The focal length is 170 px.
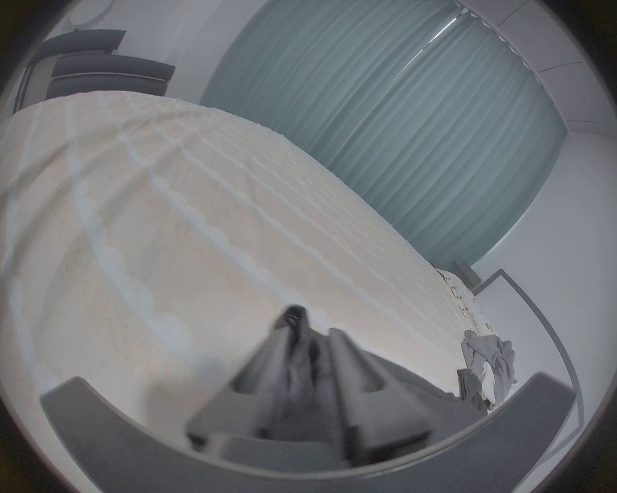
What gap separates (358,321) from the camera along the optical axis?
0.531ft

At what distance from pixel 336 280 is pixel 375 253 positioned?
0.20m

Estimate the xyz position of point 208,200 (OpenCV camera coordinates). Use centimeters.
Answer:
(-10.0, -4.6, 15.1)

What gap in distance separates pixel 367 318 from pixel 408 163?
1.36m

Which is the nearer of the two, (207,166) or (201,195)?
(201,195)

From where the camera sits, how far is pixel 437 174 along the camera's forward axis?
1038 mm

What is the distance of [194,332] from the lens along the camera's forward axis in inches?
2.93

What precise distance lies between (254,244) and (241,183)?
0.372 feet

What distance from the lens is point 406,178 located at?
3.725ft

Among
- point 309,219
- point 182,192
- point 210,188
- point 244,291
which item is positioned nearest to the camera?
point 244,291

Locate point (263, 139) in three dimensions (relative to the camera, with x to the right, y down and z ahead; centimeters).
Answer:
(-15.7, -38.8, 53.1)

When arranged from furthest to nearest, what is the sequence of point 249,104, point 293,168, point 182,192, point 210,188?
1. point 249,104
2. point 293,168
3. point 210,188
4. point 182,192

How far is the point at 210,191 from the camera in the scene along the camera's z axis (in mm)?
161

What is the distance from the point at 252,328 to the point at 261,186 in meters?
0.21

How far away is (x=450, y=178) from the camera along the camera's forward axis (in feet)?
3.32

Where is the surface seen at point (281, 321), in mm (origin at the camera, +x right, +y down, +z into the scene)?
(-17, 50, 106)

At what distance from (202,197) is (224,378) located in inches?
6.16

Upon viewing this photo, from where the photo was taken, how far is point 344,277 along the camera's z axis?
20.7 centimetres

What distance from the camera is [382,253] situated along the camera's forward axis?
1.294 feet

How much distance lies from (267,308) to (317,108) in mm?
1518

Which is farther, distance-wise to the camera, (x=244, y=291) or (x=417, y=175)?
(x=417, y=175)

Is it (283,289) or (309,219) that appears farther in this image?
(309,219)

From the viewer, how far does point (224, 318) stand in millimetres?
91
